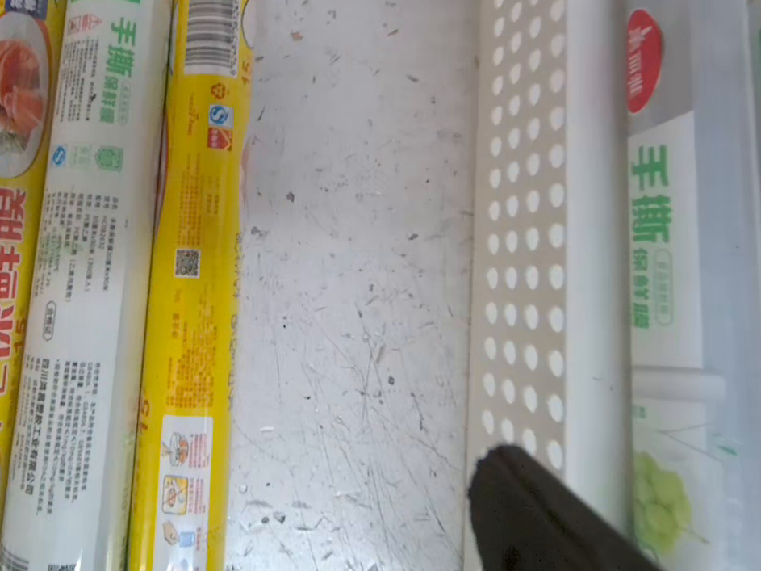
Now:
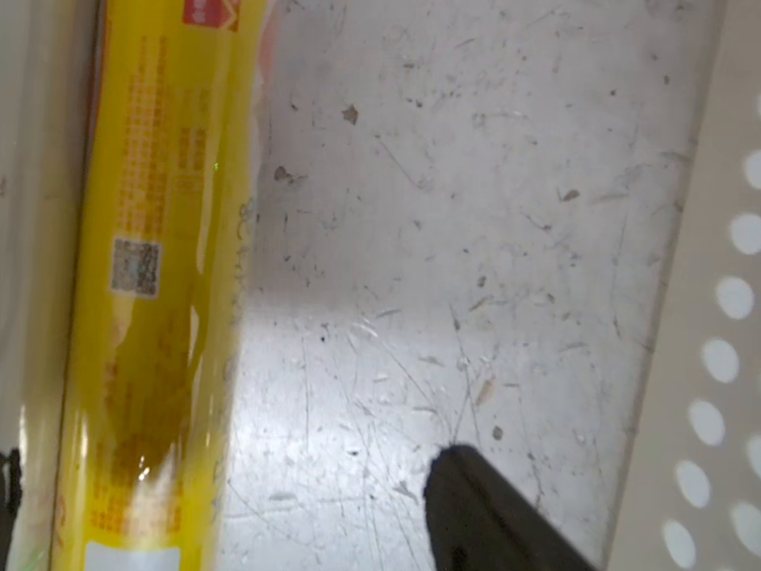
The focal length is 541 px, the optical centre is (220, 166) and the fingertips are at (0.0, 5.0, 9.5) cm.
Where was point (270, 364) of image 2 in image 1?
[254, 342]
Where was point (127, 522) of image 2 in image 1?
[185, 400]
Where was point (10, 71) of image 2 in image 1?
[132, 169]
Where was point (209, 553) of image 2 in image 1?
[226, 431]
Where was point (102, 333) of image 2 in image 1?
[169, 298]
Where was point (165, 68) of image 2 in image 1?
[199, 167]
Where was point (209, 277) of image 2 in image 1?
[223, 269]
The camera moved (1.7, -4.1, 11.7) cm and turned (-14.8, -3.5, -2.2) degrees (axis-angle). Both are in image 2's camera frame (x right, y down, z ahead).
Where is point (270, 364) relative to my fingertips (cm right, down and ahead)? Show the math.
Same point in image 1: (254, 342)
Lens distortion: small
Corrected for the turn = (254, 342) rotated by (14.8, 3.5, 2.2) degrees = (281, 199)
Shift in y = 199 - 364 = -165 px
Pixels from centre = 199 - 166 = 33 px
Depth = (focal length * move down - pixels from centre * move ahead) / shift = (541 * (-4.1) - 33 * 11.7) / (-165) = (-2218.1 - 386.1) / (-165) = -2604.2 / (-165) = 15.8 cm
Right of the camera ~ 1.4 cm
Down from the camera ~ 5.4 cm
From the fingertips = (right, down, depth) - fingertips = (1.4, 5.4, 15.8) - (0.0, 5.0, 9.5) = (1.4, 0.4, 6.3) cm
Would the fingertips close on that exact spot? no
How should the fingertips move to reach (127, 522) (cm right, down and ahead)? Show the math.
Same point in image 1: (185, 400)
Lens distortion: small
Corrected for the turn = (185, 400) rotated by (14.8, 3.5, 2.2) degrees = (214, 247)
Shift in y = 247 - 522 = -275 px
Pixels from centre = 247 - 166 = 81 px
Depth = (focal length * move down - pixels from centre * move ahead) / shift = (541 * (-4.1) - 81 * 11.7) / (-275) = (-2218.1 - 947.7) / (-275) = -3165.8 / (-275) = 11.5 cm
Right of the camera ~ -2.0 cm
Down from the camera ~ 7.1 cm
From the fingertips = (right, down, depth) - fingertips = (-2.0, 7.1, 11.5) - (0.0, 5.0, 9.5) = (-2.0, 2.1, 2.0) cm
Would the fingertips close on that exact spot? no
